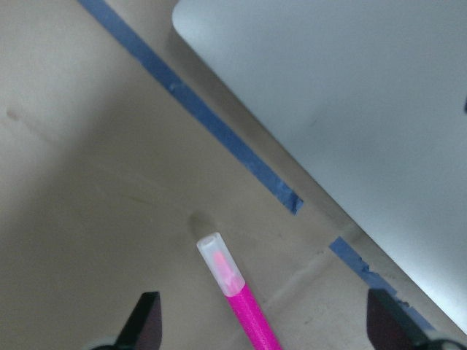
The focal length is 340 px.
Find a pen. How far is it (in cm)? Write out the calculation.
Position in the image: (238, 294)
Edges: (228, 301), (249, 289)
Size in the image = √((249 - 228)² + (301 - 289)²) = 24 px
Actual size ≈ 1.5 cm
Distance from the camera = focal length · actual size / size in the image = 340 · 1.5 / 24 = 21.2 cm
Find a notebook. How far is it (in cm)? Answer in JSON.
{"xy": [365, 110], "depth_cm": 19.0}
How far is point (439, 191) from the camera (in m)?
0.203
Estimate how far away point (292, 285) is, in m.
0.219
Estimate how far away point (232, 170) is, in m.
0.200
